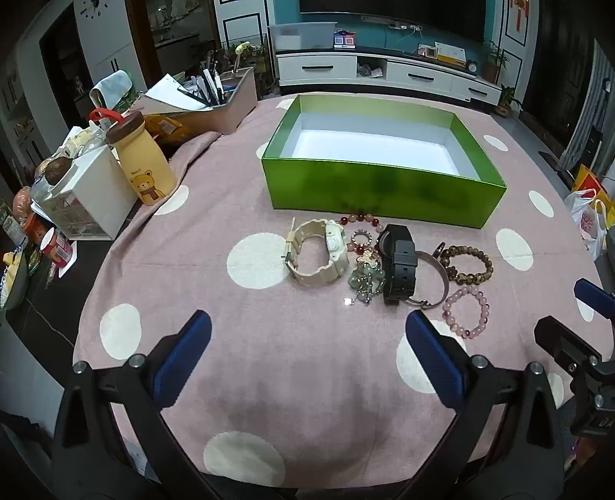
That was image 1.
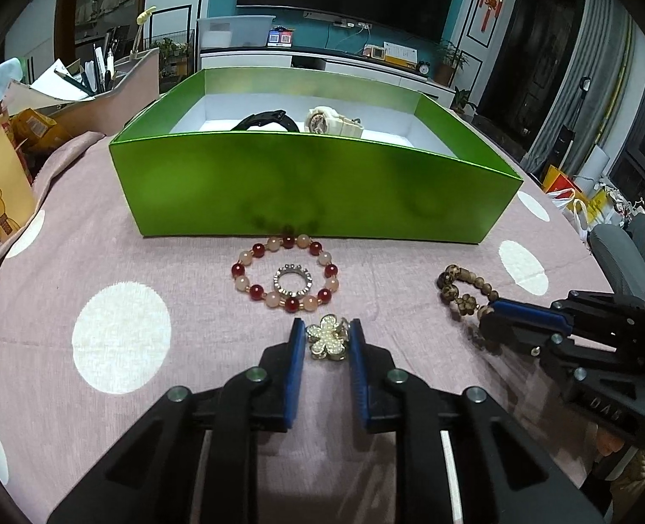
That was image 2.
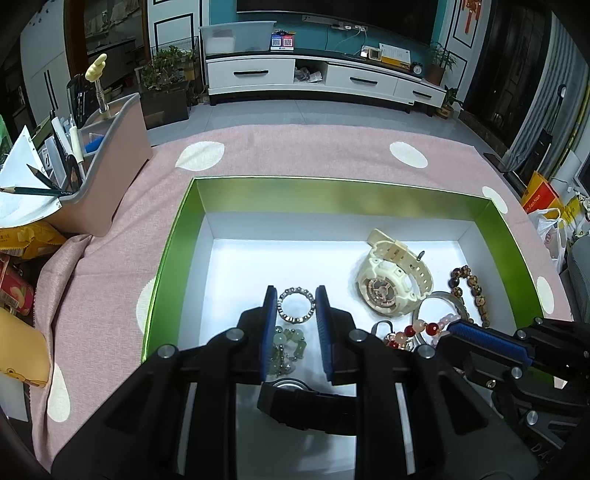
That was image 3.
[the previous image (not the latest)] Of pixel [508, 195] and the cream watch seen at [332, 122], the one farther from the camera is the cream watch seen at [332, 122].
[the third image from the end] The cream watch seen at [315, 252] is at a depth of 245 mm.
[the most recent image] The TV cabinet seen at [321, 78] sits 1394 mm from the camera.
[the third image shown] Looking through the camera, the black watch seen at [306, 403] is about 85 mm away.
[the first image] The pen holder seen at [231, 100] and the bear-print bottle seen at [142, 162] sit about 214 mm from each other.
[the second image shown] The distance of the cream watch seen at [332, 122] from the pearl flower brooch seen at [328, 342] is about 204 mm.
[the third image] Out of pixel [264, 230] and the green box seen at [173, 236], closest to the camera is the green box seen at [173, 236].
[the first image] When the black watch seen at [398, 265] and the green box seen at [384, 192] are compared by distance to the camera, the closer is the black watch.
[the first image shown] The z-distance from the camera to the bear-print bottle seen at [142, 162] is 259 mm.
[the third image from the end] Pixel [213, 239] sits 263 mm from the camera.
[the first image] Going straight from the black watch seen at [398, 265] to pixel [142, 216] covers 330 mm.
